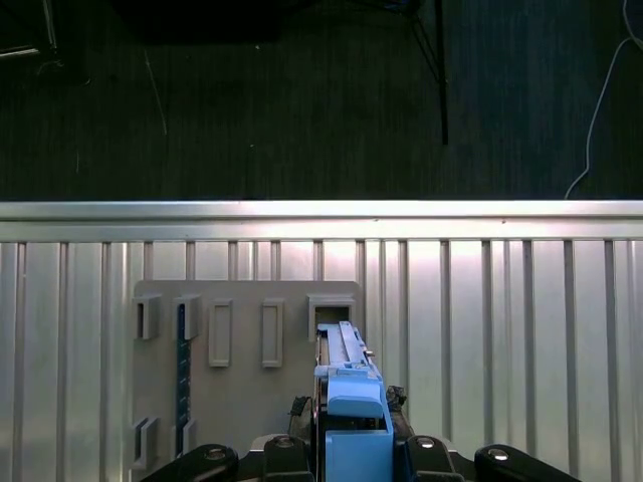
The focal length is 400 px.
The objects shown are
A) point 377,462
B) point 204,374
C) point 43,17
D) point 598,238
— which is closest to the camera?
point 377,462

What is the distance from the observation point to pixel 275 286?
0.362 metres

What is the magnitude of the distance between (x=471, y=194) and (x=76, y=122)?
1219mm

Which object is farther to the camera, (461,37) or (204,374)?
(461,37)

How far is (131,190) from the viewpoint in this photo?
1186 millimetres

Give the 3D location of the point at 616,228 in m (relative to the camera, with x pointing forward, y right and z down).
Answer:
(0.379, 0.284, -0.016)

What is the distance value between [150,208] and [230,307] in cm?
12.1

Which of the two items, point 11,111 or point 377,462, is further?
point 11,111

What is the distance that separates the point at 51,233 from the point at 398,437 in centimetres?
37.5

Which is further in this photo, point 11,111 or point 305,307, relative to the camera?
point 11,111

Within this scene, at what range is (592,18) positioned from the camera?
1.246 m

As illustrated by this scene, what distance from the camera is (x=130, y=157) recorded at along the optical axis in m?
1.191

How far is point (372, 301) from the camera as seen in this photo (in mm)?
372

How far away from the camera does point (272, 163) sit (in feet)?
3.922

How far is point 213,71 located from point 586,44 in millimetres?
1171

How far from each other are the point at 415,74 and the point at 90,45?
3.279 ft

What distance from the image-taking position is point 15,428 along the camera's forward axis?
0.362m

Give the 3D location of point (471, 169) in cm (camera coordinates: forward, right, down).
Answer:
(120.8, 45.8, -23.3)

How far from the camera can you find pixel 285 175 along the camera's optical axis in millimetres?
1195

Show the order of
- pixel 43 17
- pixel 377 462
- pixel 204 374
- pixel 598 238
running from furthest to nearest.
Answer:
pixel 43 17
pixel 598 238
pixel 204 374
pixel 377 462

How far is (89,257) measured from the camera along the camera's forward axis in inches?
14.49

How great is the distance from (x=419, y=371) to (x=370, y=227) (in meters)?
0.142

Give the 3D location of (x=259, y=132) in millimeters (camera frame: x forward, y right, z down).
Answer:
(1199, -187, -343)
